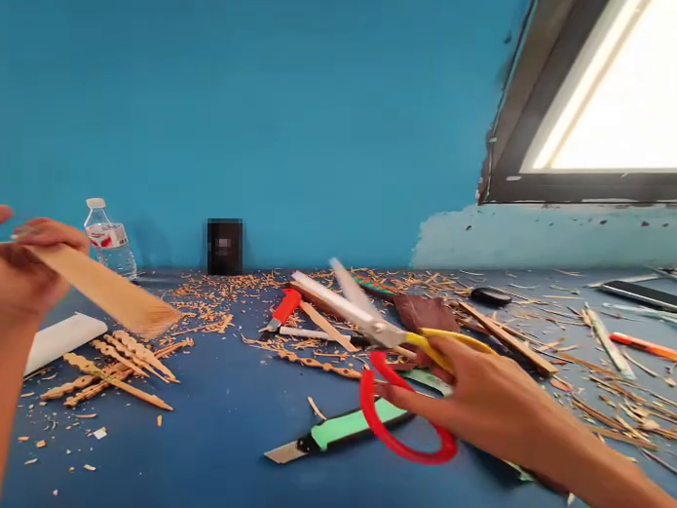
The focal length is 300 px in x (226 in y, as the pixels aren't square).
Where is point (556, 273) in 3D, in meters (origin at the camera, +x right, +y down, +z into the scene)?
(0.521, 0.079, 0.938)

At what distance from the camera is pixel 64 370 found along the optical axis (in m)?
0.304

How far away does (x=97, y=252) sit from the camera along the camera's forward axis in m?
0.507

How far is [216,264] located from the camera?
64.6 cm

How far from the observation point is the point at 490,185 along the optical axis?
0.784 m

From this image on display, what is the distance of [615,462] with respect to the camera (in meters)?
0.210

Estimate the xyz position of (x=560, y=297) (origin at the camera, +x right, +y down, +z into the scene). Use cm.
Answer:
(44.2, 13.1, 77.2)

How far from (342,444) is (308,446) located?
3.5 cm

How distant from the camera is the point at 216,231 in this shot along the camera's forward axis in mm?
652

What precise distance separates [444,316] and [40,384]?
0.631 metres

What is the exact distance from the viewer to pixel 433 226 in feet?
2.665

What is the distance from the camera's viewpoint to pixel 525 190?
82.6 centimetres

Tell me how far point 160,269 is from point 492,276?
0.800 m

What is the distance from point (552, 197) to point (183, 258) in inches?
33.91

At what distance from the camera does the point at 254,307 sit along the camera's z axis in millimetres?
530

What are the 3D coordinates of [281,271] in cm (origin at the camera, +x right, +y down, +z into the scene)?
(-13.8, 5.6, 70.5)

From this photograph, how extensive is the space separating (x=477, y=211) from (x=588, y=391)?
1.650 ft
